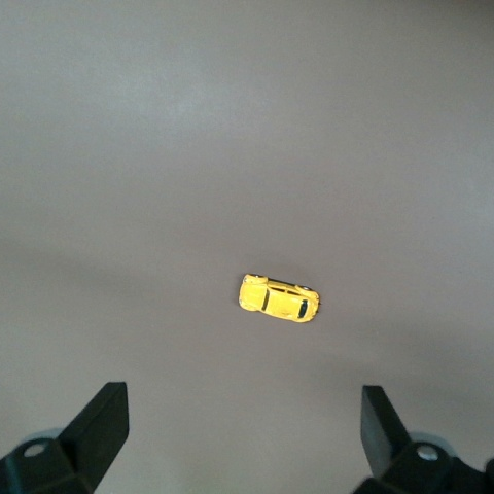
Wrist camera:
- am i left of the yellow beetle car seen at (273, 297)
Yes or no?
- yes
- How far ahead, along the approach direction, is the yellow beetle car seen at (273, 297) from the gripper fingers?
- 34.4 centimetres more.
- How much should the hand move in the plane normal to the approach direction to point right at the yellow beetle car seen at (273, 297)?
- Shift 1.3 centimetres right and 4.4 centimetres down.
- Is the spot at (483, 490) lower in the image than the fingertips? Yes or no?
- Yes.
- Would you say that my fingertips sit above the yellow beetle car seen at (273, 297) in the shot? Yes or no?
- No.
